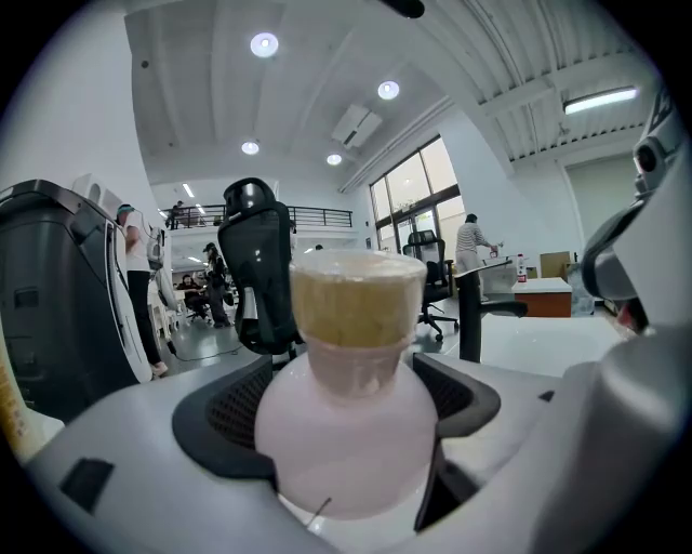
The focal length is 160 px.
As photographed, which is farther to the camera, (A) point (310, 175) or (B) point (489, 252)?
(A) point (310, 175)

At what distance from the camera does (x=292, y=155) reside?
201.14 inches

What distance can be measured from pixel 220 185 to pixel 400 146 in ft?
19.736

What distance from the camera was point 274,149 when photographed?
471.2 cm

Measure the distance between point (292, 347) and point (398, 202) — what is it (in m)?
5.548

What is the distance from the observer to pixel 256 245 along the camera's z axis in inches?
27.68

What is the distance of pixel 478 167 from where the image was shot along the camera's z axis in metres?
2.596

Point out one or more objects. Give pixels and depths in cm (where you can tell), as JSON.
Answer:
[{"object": "black office chair", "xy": [260, 259], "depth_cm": 72.1}, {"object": "tan cap", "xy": [356, 303]}]

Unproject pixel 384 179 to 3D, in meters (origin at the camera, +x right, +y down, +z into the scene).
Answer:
(1.465, -3.660, 5.460)

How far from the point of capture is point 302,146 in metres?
4.780

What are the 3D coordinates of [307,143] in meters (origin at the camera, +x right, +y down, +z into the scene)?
(-1.293, -4.655, 4.669)

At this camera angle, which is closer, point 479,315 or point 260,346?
point 479,315

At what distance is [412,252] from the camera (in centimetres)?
192.7

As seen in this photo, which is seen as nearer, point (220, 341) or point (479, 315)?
point (479, 315)

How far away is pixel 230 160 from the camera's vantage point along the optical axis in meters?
4.173

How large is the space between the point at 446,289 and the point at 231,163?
6860 millimetres

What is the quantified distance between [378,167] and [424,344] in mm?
5809

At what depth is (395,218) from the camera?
5347mm
